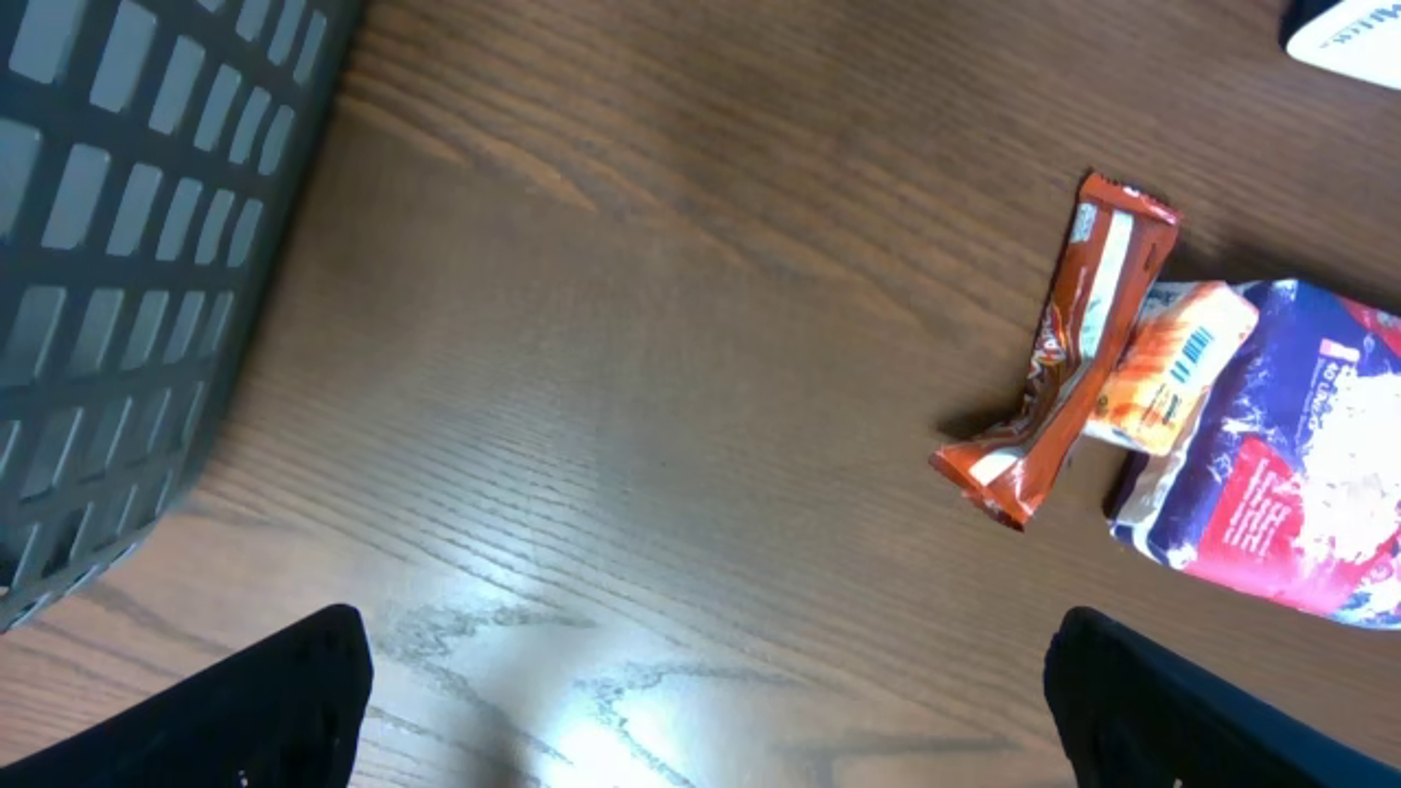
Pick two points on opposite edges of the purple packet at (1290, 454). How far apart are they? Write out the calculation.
True span ≈ 13.3 cm
Opposite edges: (1249, 592), (1339, 296)
Span in the image = √((1339 − 1249)² + (592 − 296)²) = 309 px
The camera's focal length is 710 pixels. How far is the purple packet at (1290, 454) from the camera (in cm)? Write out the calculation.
Distance = focal length × true span / span in the image = 710 × 13.3 / 309 = 30.6 cm
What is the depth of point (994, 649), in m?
0.360
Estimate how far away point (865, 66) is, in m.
0.329
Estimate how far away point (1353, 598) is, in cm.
30.7
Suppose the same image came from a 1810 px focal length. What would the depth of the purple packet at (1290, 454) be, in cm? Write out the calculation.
Distance = focal length × true span / span in the image = 1810 × 13.3 / 309 = 77.9 cm
